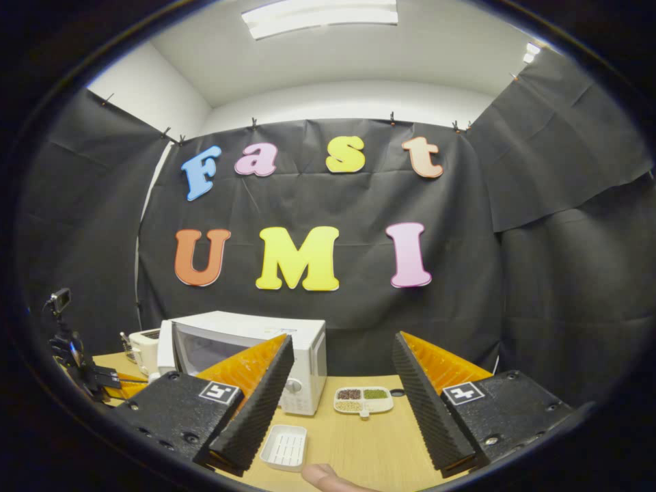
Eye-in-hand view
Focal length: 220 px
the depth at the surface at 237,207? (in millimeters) The camera sees the surface at 237,207 at a depth of 936 mm.
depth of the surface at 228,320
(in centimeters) The depth of the surface at 228,320 is 58.9 cm.
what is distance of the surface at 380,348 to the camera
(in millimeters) The estimated depth of the surface at 380,348 from the camera is 766 mm.
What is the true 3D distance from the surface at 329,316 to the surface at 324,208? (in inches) The surface at 324,208 lies at a distance from the surface at 329,316 of about 20.4 in.
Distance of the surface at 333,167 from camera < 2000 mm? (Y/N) Y
